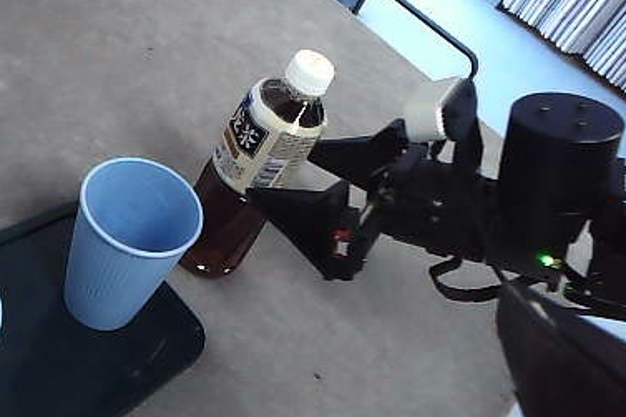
In which direction and by how much should the end effector translate sideways to align with the bottle seen at (x=271, y=133)?
[1] left by 3.5 cm
[2] right by 3.5 cm

[2]

Under 74 cm from my fingertips to the blue cup seen at (x=138, y=218)?
[1] No
[2] Yes

[2]

Determine the axial distance between the fingertips and the bottle seen at (x=271, y=133).
[1] 39.6 cm
[2] 19.0 cm

[1]

